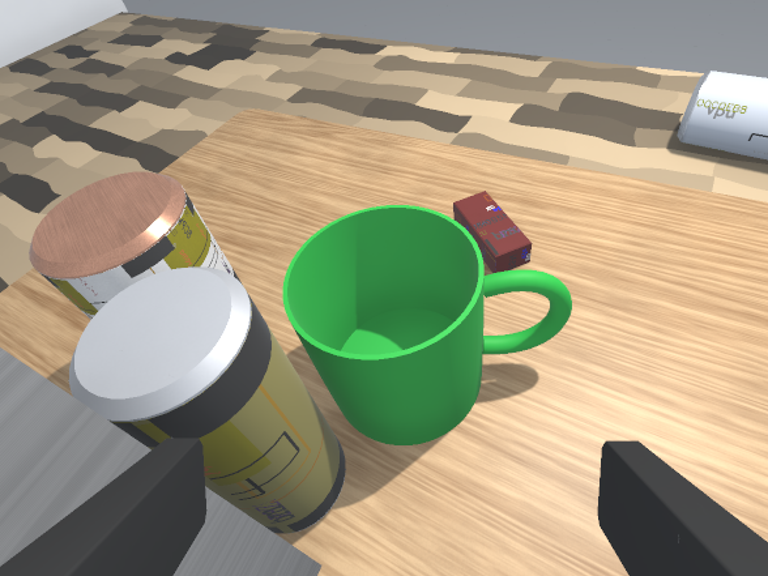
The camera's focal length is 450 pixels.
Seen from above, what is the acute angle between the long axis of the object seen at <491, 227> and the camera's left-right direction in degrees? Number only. 70
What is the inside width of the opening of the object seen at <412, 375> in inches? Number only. 3.3
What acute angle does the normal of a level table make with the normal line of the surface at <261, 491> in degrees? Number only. 90
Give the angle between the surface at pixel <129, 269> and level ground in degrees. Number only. 90
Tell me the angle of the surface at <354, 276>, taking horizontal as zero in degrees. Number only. 89
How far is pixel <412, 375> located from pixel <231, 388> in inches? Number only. 2.9
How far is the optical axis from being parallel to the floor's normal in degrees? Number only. 41
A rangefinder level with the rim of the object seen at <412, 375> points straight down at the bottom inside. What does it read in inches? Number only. 3.2
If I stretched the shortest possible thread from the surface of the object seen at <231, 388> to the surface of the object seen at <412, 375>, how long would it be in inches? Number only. 0.4
